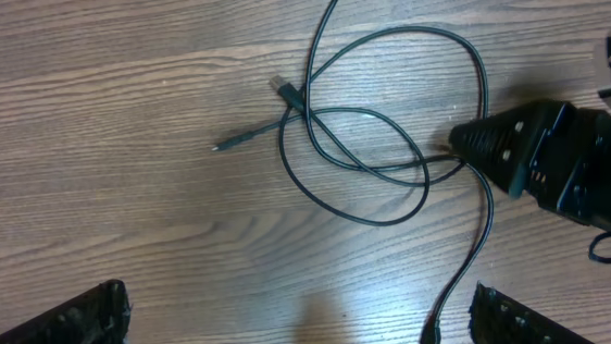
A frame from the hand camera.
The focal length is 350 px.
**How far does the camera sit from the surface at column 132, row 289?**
36.1 centimetres

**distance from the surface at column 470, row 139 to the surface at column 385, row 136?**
7.9 centimetres

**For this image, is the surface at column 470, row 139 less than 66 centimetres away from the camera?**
Yes

